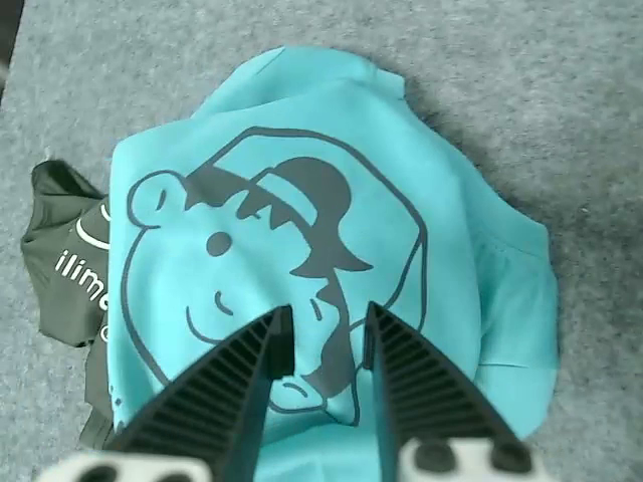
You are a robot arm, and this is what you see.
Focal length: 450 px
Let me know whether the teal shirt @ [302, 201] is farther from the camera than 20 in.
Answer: no
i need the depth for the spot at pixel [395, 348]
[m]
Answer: ~0.109 m
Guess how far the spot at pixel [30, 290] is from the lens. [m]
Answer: ~0.349 m
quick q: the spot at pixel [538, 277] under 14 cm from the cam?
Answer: no
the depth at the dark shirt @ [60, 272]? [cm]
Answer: ~30.1 cm
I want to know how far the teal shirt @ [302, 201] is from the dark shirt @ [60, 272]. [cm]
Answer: ~20.1 cm
